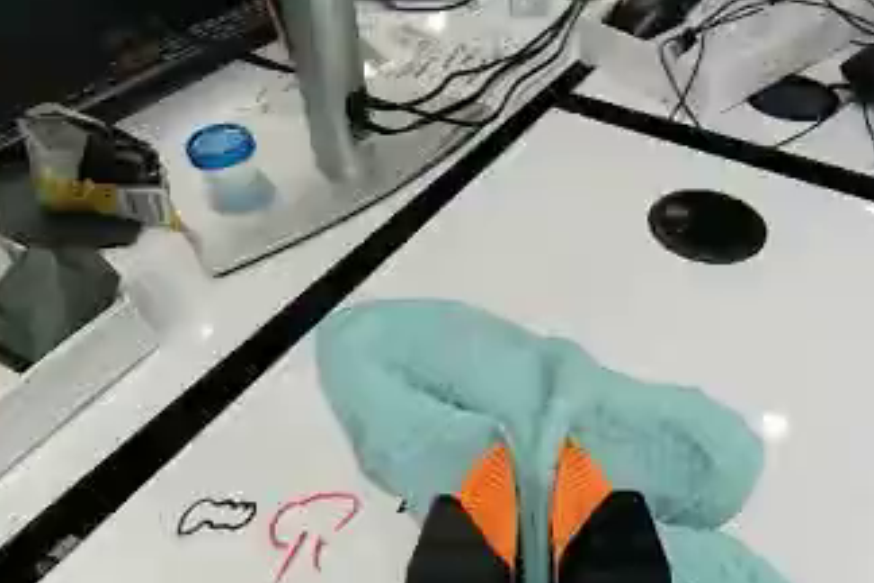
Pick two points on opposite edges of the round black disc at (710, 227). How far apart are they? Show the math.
Actual size ≈ 8.6 cm
Opposite edges: (651, 213), (764, 241)
Size in pixels = √((764 - 651)² + (241 - 213)²) = 116 px
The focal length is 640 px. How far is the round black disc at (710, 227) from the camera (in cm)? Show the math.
Depth = focal length × actual size / size in pixels = 640 × 8.6 / 116 = 47.4 cm
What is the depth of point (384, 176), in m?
0.598
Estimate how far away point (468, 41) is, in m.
0.780
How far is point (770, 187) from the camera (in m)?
0.523
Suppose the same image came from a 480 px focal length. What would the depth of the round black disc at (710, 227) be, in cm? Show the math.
Depth = focal length × actual size / size in pixels = 480 × 8.6 / 116 = 35.6 cm
